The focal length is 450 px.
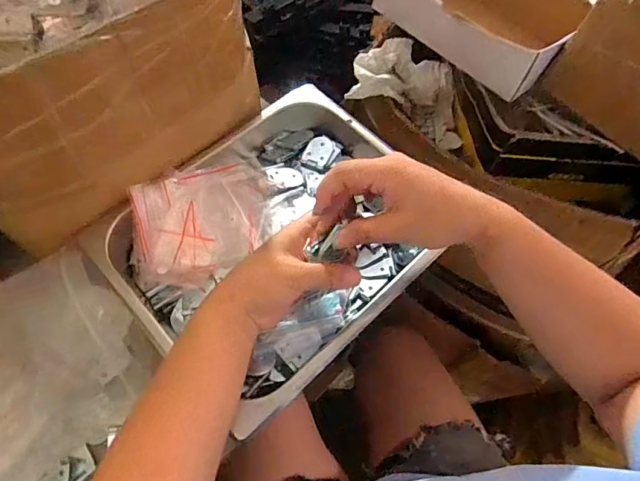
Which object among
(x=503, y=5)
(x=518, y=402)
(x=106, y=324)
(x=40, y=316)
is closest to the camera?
(x=106, y=324)

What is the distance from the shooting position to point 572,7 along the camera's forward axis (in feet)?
1.81

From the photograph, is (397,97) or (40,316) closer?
(40,316)

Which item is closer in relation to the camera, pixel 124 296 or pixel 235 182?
pixel 124 296

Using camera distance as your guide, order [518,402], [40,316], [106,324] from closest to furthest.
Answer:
[106,324] < [40,316] < [518,402]

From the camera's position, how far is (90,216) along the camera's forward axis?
454 millimetres

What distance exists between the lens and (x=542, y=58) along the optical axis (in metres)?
0.51

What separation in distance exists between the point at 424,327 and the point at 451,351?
0.216 ft

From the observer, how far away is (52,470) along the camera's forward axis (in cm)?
39.8

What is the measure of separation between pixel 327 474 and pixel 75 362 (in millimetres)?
355

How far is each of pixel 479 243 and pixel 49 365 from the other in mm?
401

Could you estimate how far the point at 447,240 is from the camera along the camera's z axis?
0.35 meters

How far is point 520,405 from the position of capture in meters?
1.08

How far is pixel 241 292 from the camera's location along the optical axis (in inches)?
13.80

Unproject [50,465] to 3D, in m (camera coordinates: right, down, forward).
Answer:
(-0.240, 0.200, 0.399)

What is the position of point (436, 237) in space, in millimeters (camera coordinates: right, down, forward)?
(90, -3, 348)

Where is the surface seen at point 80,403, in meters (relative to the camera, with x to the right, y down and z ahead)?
(-0.224, 0.152, 0.418)

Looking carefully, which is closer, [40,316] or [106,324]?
[106,324]

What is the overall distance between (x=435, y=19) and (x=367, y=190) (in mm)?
314

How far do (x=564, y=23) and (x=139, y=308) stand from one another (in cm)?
59.6

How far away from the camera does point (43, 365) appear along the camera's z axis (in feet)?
1.38

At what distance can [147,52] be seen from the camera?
363 mm

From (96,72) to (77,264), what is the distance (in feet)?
0.55
